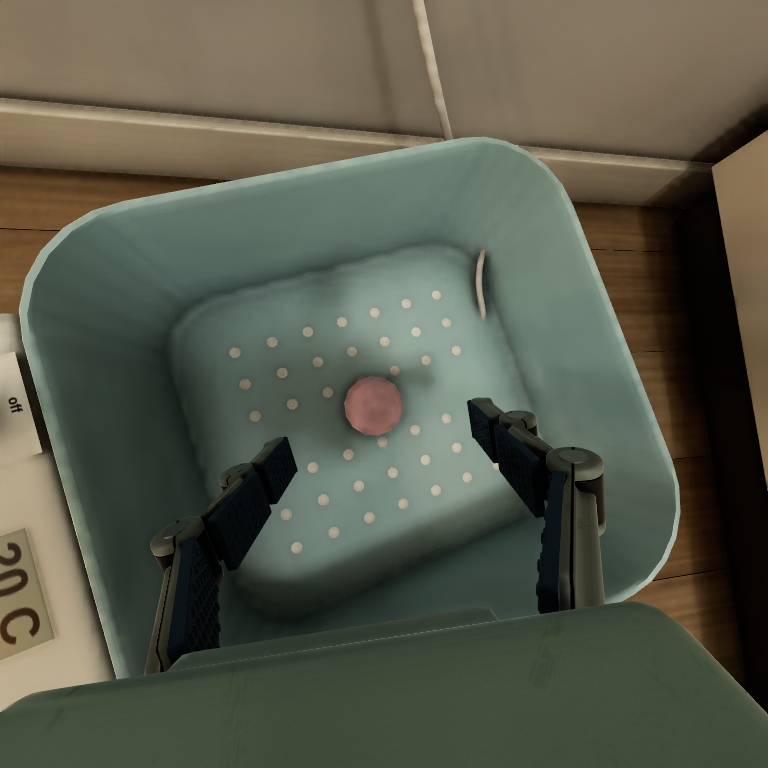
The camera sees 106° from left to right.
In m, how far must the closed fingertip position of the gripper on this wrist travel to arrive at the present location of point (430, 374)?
0.134

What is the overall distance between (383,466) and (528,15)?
353mm

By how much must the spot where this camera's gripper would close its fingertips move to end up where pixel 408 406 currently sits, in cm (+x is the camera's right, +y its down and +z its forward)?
(2.6, -1.3, 11.1)

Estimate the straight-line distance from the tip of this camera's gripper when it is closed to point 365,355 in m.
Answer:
0.127

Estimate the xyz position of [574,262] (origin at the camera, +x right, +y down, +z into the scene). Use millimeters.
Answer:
(131, -83, 198)

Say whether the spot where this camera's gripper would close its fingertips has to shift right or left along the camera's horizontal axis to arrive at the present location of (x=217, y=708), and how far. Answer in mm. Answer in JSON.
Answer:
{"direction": "left", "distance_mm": 17}

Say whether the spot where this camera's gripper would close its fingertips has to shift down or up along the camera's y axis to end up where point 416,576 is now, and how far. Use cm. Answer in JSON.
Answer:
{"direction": "down", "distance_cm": 12.9}

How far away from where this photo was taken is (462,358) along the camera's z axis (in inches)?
11.43

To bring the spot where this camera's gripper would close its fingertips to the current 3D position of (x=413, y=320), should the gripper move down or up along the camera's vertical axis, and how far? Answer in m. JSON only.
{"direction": "up", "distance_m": 0.098}

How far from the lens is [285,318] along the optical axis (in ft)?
0.882

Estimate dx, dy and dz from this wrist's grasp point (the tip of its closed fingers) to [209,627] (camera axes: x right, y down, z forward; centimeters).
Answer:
(-4.5, 3.2, -8.7)

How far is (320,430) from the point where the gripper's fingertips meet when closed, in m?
0.111

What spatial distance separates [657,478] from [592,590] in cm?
18.6

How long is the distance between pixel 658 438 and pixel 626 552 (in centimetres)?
7.8

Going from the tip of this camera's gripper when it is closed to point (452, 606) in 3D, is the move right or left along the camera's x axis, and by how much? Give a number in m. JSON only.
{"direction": "right", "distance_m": 0.050}

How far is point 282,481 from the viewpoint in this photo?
161 millimetres

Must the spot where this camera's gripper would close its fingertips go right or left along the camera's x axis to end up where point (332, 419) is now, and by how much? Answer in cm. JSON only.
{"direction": "left", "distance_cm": 4.5}

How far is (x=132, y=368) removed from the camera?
0.659 feet

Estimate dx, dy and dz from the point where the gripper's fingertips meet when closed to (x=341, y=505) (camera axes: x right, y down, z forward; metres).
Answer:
(-0.035, 0.074, 0.092)

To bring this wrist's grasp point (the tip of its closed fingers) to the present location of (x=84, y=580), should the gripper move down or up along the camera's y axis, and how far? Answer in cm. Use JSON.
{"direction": "down", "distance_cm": 5.6}
